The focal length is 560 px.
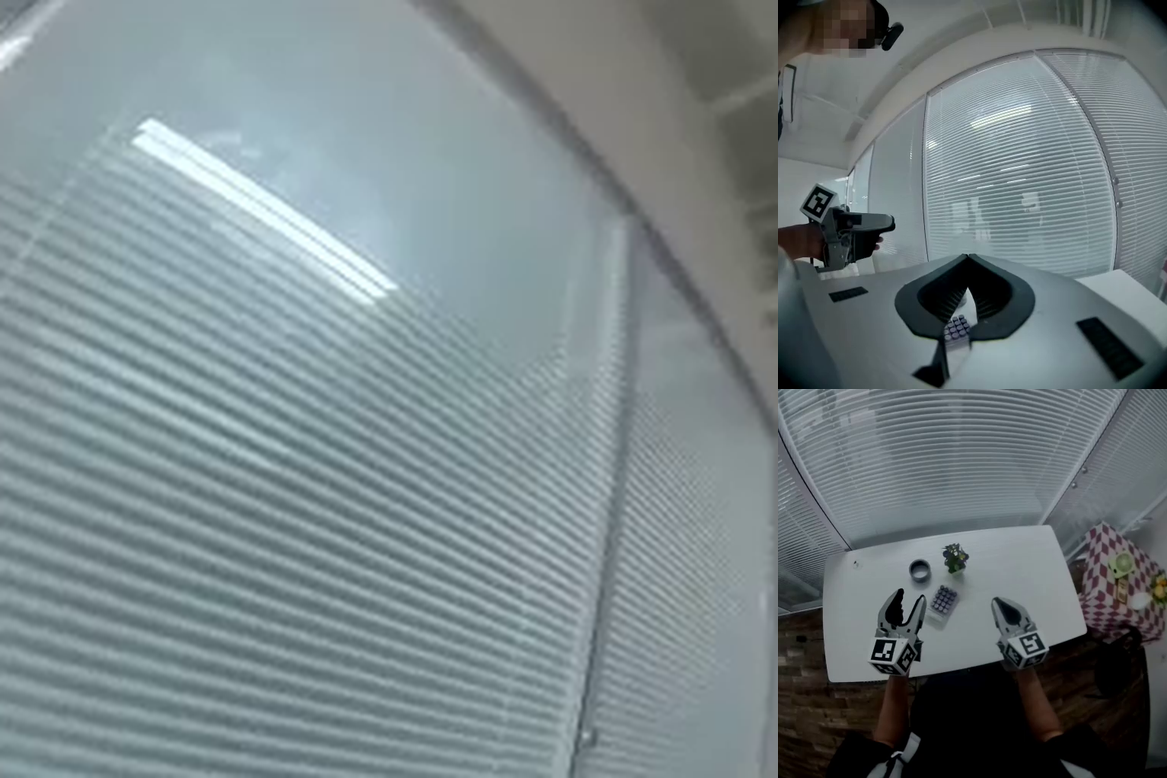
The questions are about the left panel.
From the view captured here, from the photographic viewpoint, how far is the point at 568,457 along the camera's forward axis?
34.63 inches

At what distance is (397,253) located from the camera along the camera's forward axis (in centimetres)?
75.5

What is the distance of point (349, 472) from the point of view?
608 millimetres

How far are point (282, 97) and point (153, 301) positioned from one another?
348mm

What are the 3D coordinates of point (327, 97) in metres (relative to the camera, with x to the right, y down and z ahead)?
(-0.076, -0.392, 0.761)

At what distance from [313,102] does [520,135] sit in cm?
46.8

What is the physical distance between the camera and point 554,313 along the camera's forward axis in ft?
3.14

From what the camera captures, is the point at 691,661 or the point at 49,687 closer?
the point at 49,687

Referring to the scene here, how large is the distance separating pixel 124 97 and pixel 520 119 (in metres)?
0.74

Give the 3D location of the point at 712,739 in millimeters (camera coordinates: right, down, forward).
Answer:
(770, 741, 1004)

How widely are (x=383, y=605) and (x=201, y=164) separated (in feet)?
1.71

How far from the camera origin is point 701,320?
55.78 inches

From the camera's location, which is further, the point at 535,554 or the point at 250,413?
the point at 535,554

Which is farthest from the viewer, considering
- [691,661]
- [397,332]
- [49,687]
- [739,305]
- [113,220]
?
[739,305]

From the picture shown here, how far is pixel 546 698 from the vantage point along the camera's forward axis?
2.296ft

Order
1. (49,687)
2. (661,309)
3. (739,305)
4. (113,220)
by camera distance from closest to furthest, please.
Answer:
(49,687) < (113,220) < (661,309) < (739,305)

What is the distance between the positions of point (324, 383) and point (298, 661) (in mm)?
299

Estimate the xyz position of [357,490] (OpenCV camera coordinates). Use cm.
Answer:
(-3.4, 10.9, 60.7)

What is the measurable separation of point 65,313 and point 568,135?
1040 millimetres

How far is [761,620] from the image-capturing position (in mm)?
1308

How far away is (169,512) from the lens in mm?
469

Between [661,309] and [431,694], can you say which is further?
[661,309]

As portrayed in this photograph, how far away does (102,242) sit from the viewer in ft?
1.68
